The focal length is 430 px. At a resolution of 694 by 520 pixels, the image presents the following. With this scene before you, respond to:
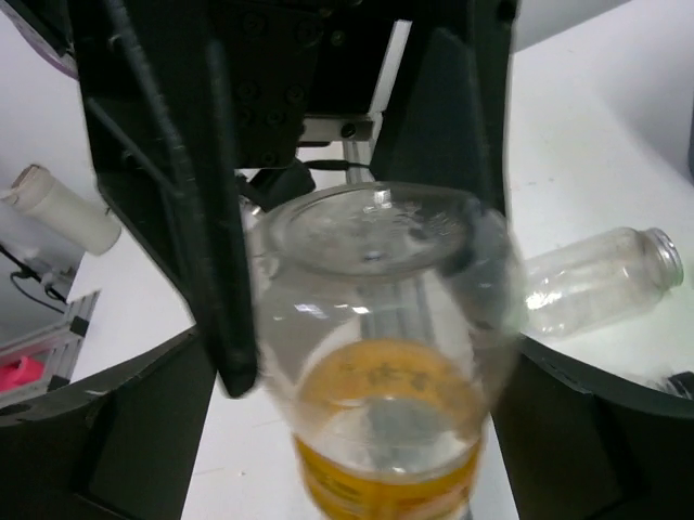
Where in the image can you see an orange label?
[380,359]

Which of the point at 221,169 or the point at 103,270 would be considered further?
the point at 103,270

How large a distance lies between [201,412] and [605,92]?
1.922ft

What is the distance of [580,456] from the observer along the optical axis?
81mm

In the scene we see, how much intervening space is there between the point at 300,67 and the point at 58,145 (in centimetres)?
96.7

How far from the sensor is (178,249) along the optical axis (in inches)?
4.30

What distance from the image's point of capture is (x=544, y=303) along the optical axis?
16.15 inches

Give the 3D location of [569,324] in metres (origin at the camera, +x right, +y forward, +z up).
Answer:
(0.200, 0.391, -0.057)

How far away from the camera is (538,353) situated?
0.107 meters

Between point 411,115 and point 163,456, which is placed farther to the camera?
point 411,115

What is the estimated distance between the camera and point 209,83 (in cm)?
8.3

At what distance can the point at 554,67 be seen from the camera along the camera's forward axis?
581 millimetres

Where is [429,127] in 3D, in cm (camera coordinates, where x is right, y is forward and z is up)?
(2.4, 12.9, 4.1)

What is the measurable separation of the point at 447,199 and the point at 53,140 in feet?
3.292

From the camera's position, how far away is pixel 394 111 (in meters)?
0.145

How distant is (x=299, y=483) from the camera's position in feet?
1.374

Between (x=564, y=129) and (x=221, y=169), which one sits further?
(x=564, y=129)

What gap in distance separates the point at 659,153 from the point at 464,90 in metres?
0.445
